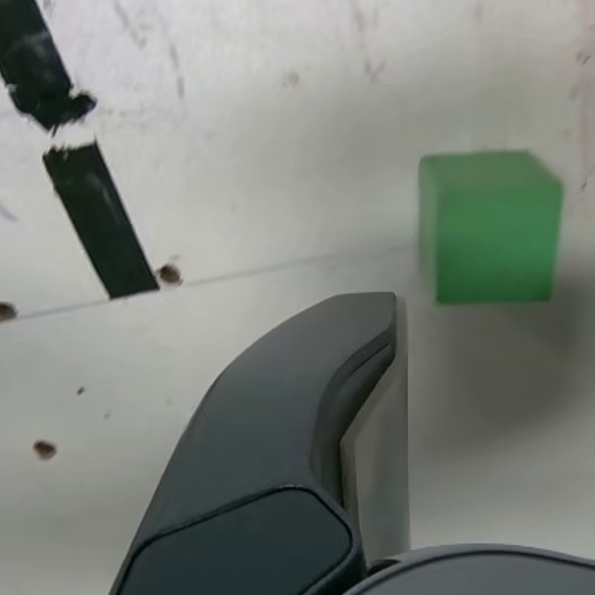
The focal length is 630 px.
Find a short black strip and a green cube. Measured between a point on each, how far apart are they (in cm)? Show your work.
Short black strip: pixel (78, 170), depth: about 21.0 cm
Green cube: pixel (490, 205), depth: about 19.0 cm
Difference across the image: about 13.6 cm
Depth difference = 21.0 - 19.0 = 2.0 cm
Total distance = sqrt(difference across the image^2 + depth difference^2) = sqrt(13.6^2 + 2.0^2) = 13.7 cm
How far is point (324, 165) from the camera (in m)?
0.220
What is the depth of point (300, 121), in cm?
21.1
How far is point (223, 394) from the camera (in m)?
0.091
